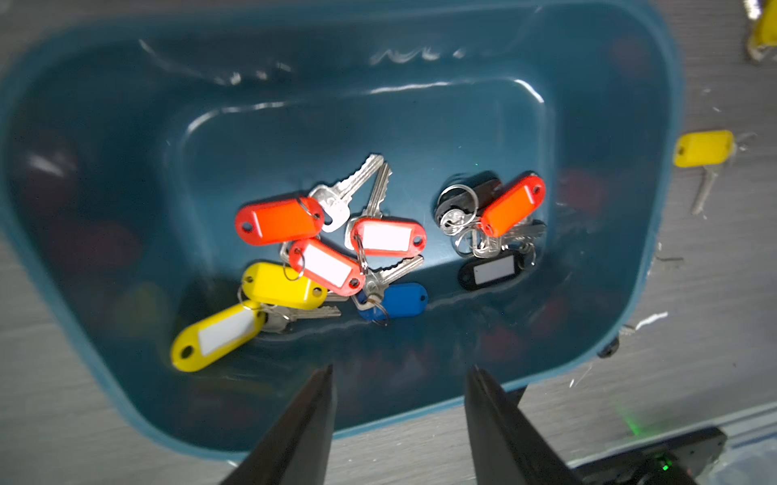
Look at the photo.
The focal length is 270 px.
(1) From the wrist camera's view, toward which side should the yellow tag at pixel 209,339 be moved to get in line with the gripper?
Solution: right
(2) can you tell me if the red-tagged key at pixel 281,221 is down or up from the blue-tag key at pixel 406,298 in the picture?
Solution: up
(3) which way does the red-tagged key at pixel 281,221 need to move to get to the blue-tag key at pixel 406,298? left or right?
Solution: right
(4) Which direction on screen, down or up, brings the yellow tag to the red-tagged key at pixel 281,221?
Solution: up
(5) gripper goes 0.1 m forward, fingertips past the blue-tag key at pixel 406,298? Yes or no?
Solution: yes
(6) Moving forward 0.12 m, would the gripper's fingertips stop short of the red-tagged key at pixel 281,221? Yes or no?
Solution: no
